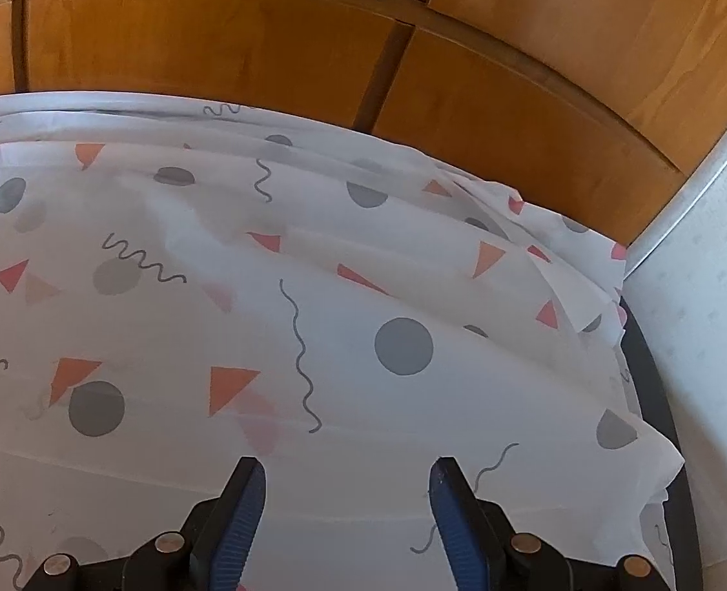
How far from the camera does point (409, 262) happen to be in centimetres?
28.0

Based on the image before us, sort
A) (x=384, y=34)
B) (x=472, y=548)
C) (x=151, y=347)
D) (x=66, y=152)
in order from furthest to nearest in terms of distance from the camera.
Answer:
(x=384, y=34), (x=66, y=152), (x=151, y=347), (x=472, y=548)

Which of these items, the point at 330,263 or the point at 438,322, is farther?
the point at 330,263

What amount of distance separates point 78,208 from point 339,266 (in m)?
0.191

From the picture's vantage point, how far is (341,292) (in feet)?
0.690

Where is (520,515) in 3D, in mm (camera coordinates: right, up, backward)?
(91, -120, -186)

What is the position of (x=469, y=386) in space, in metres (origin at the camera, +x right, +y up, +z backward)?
(0.056, -0.047, -0.200)

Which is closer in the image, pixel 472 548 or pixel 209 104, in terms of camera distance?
pixel 472 548

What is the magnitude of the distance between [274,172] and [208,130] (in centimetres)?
10.6

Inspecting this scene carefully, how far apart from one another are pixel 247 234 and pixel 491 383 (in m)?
0.165

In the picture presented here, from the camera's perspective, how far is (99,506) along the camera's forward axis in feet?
0.410

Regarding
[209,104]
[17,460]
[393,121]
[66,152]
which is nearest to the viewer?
[17,460]

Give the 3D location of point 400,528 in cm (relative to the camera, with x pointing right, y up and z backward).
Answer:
(1.9, -10.9, -16.4)

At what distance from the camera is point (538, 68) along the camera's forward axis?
0.308m

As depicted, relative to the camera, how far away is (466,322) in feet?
0.890

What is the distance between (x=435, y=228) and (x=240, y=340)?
15.9cm

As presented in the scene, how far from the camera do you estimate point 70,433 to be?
5.49 inches

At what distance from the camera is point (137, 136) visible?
0.277 meters

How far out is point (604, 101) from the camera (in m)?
0.318

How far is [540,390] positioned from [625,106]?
1.099 ft

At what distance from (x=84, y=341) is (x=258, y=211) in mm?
138

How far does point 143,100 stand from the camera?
0.989 feet

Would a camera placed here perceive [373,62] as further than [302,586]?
Yes
